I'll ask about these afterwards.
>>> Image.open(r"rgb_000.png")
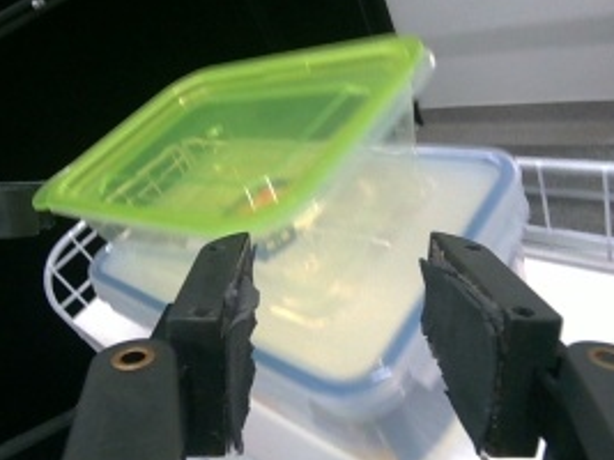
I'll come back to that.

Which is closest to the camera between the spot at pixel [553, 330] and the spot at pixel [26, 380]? The spot at pixel [553, 330], by the look of it.
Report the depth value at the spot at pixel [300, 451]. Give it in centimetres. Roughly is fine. Estimated at 21 centimetres.
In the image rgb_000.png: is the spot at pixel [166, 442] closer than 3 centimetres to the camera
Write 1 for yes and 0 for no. 0
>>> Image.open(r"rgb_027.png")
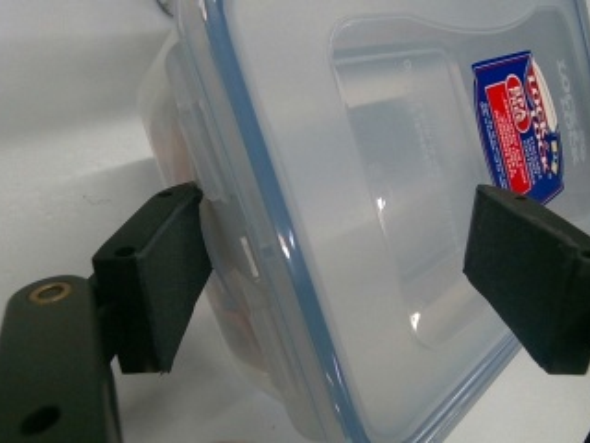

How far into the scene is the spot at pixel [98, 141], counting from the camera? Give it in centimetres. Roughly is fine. Close to 15 centimetres.
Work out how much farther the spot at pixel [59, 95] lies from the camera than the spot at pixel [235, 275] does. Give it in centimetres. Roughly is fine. Roughly 5 centimetres.
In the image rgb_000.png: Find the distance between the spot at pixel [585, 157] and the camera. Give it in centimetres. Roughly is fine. Maybe 153 centimetres.
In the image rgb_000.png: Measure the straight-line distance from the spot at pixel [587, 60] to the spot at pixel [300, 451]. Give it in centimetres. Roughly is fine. Around 169 centimetres.
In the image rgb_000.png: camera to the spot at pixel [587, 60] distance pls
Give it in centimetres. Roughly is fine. Around 154 centimetres.
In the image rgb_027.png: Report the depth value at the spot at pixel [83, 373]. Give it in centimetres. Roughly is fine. The depth is 6 centimetres.
